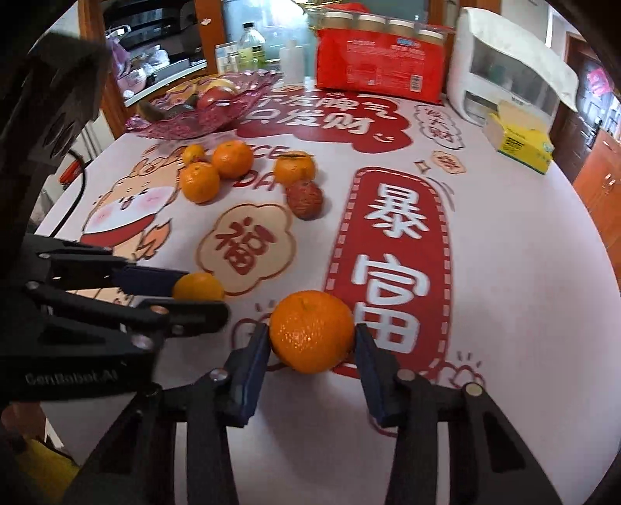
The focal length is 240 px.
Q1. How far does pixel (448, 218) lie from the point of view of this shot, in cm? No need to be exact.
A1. Around 19 cm.

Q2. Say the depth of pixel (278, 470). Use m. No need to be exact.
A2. 0.10 m or so.

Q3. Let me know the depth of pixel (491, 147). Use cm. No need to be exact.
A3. Estimated at 30 cm.

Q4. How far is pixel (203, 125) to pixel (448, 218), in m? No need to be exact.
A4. Around 0.31 m, point to point.

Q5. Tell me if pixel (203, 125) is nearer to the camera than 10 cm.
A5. no

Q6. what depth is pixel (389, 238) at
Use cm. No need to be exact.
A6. The camera is 18 cm from pixel (389, 238).

